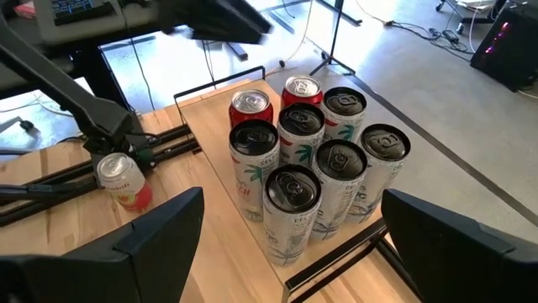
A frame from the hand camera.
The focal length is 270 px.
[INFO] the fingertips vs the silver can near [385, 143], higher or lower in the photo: Lower.
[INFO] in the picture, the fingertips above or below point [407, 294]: Above.
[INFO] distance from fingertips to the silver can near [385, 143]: 222 millimetres.
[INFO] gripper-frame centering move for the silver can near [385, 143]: Right by 111 millimetres, then down by 41 millimetres.
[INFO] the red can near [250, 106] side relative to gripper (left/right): Left.
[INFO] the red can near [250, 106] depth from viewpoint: 382 millimetres.
